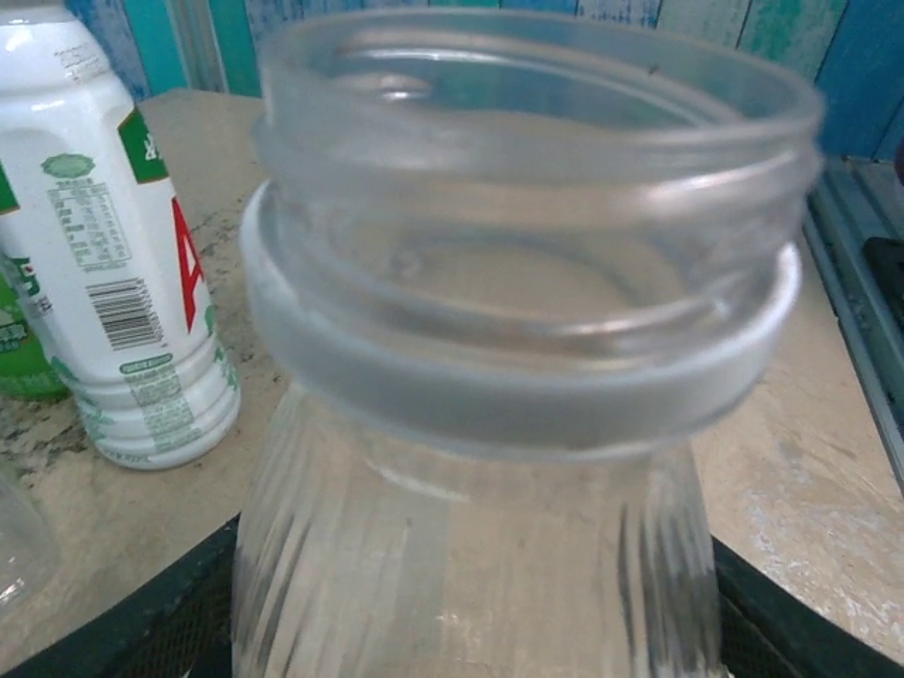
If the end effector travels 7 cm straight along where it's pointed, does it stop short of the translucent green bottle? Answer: yep
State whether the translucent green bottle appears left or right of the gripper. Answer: Left.
